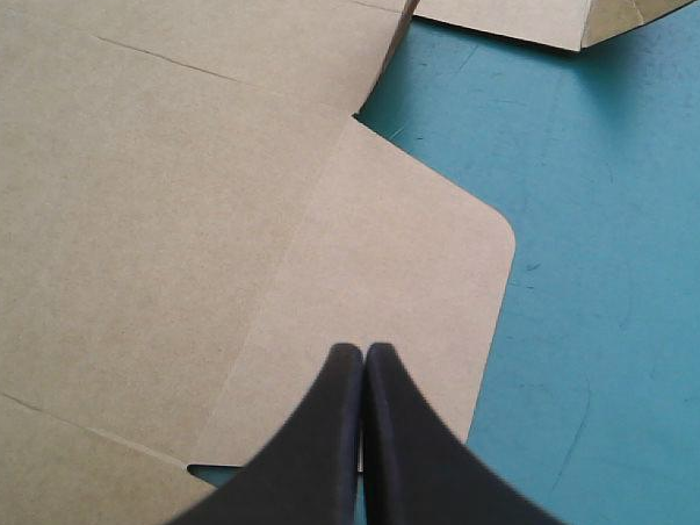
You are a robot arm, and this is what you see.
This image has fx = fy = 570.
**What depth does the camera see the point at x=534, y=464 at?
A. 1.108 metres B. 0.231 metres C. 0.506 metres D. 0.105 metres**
B.

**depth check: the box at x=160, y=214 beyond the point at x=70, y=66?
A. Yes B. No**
B.

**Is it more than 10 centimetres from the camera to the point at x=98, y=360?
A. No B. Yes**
B.

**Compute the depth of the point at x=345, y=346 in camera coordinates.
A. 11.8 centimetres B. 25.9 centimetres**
A.

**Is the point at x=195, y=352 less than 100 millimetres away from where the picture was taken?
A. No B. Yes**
A.

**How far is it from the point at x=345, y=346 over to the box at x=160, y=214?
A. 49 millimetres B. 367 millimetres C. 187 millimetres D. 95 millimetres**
C.

